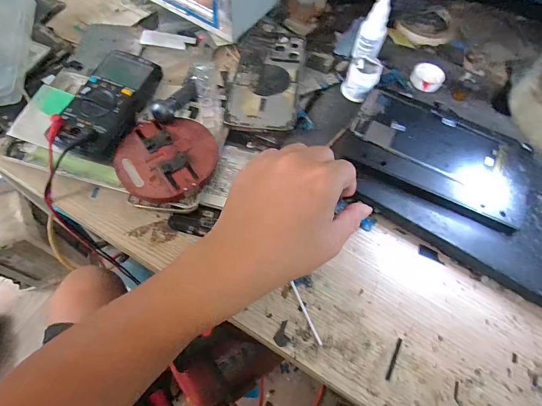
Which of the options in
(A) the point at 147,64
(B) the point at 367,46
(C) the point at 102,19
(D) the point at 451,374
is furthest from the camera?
(C) the point at 102,19

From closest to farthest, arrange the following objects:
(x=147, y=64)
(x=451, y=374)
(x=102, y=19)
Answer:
1. (x=451, y=374)
2. (x=147, y=64)
3. (x=102, y=19)

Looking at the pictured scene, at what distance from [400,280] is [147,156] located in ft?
0.890

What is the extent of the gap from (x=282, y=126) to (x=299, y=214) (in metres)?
0.153

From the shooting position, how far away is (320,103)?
375 mm

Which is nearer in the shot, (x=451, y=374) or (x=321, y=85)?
(x=451, y=374)

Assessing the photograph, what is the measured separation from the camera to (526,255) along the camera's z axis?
31.1 centimetres

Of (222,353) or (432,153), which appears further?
(222,353)

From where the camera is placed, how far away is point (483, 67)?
44.2 centimetres

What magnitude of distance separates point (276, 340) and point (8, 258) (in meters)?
0.793

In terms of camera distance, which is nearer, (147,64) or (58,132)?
(58,132)

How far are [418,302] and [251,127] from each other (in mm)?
240

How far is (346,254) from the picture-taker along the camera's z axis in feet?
1.061

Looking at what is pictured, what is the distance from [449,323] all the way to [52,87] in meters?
0.466

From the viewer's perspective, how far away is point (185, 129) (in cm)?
33.7

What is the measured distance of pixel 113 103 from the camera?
33.2cm

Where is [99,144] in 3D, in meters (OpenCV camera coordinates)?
(-0.164, -0.056, 0.317)

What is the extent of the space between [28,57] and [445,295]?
50.9 centimetres

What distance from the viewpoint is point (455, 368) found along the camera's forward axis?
0.931ft

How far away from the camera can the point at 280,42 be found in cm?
41.9

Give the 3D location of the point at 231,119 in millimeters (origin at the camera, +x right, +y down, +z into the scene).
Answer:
(-42, -90, 358)

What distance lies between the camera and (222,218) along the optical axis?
0.823 feet

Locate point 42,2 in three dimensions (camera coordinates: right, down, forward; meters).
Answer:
(-0.307, -0.269, 0.445)
